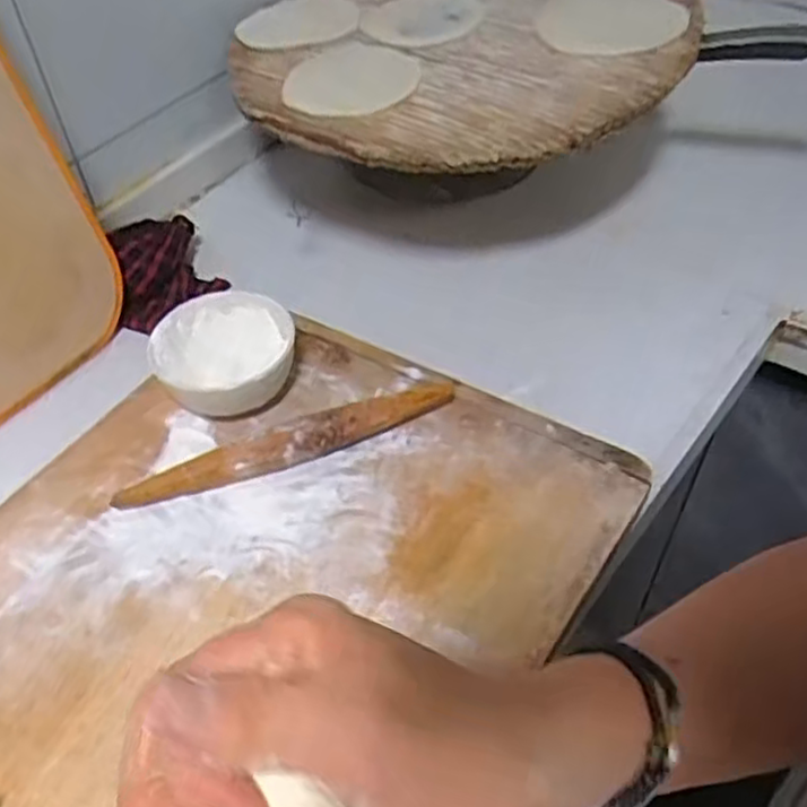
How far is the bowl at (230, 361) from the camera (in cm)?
63.1
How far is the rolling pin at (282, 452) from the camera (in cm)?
58.8
